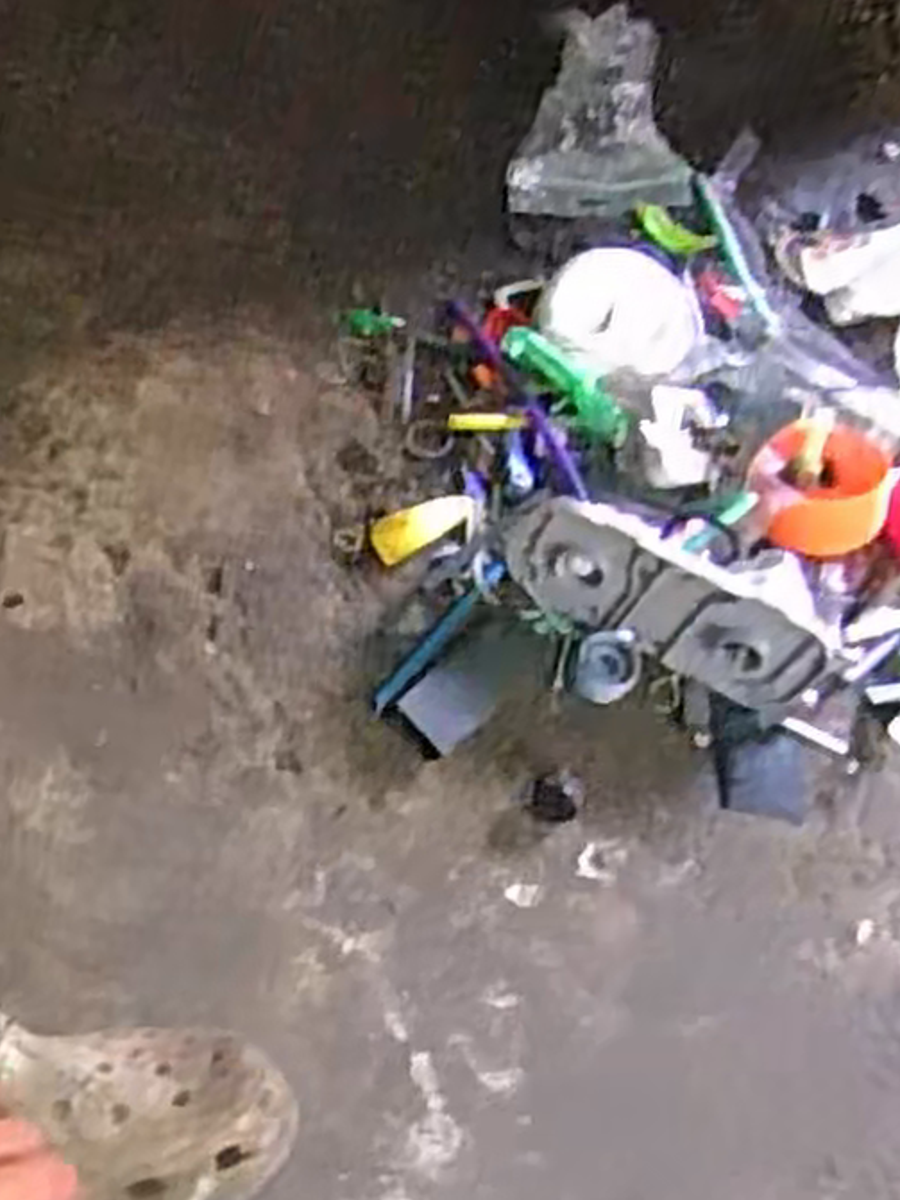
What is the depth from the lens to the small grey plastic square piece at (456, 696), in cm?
76.2
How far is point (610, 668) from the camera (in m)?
0.77
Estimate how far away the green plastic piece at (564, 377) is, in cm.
84.1
